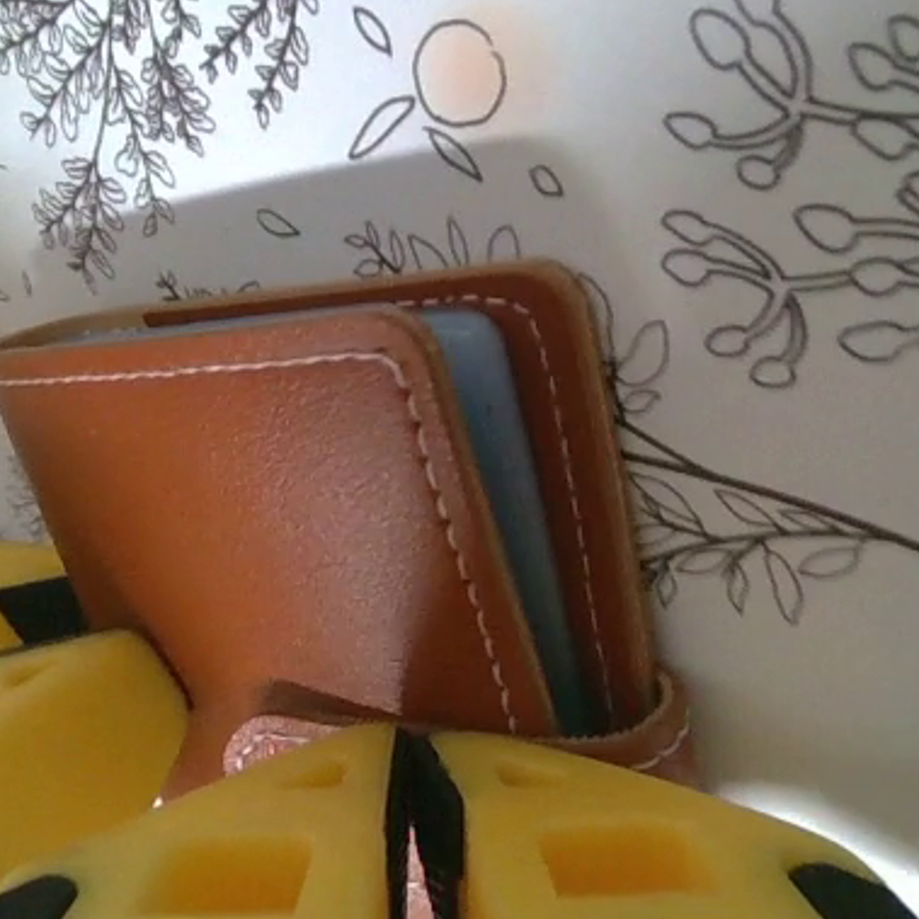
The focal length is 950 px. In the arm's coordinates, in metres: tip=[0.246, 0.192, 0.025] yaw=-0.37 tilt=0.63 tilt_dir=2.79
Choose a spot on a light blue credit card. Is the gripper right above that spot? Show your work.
Light blue credit card: at (491, 474)
Spot straight below the gripper: (431, 764)
Offset right in the image ≈ 0.004 m
Offset up in the image ≈ 0.032 m
Image right, in the arm's axes = (cos(yaw), sin(yaw)) = (cos(-0.37), sin(-0.37)) = (0.932, -0.362)
Image up, in the arm's axes = (-sin(yaw), cos(yaw)) = (0.362, 0.932)
Move = offset right · image right + offset up · image up = 0.004 · (0.932, -0.362) + 0.032 · (0.362, 0.932) = (0.015, 0.028) m
New position = tip + move = (0.246, 0.192) + (0.015, 0.028) = (0.261, 0.220) m
Distance to move = √(0.015² + 0.028²) = 0.032 m
Lined up (within 0.02 m)? 0.032 ≥ 0.02, so no
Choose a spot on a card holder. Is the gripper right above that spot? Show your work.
Card holder: at (255, 527)
Spot straight below the gripper: (431, 764)
Offset right in the image ≈ -0.021 m
Offset up in the image ≈ 0.020 m
Image right, in the arm's axes = (cos(yaw), sin(yaw)) = (cos(-0.37), sin(-0.37)) = (0.932, -0.362)
Image up, in the arm's axes = (-sin(yaw), cos(yaw)) = (0.362, 0.932)
Move = offset right · image right + offset up · image up = -0.021 · (0.932, -0.362) + 0.020 · (0.362, 0.932) = (-0.012, 0.026) m
New position = tip + move = (0.246, 0.192) + (-0.012, 0.026) = (0.234, 0.218) m
Distance to move = √((-0.012)² + 0.026²) = 0.029 m
Lined up (within 0.02 m)? 0.029 ≥ 0.02, so no
